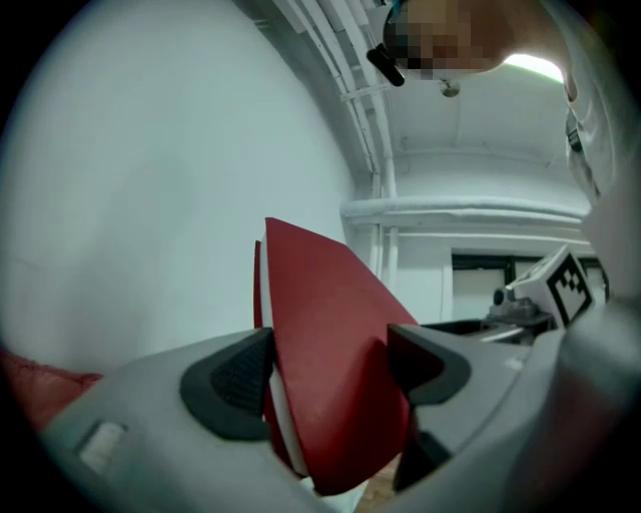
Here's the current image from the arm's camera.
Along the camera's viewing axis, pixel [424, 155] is 1489 millimeters out.
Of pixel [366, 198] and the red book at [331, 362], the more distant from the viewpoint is pixel [366, 198].
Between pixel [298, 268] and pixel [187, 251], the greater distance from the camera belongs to pixel [187, 251].
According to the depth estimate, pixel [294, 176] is 844 millimeters from the camera.
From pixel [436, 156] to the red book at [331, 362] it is 2311 millimeters.
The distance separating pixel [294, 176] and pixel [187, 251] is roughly 702 millimeters.
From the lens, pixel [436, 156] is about 1418 millimeters away.
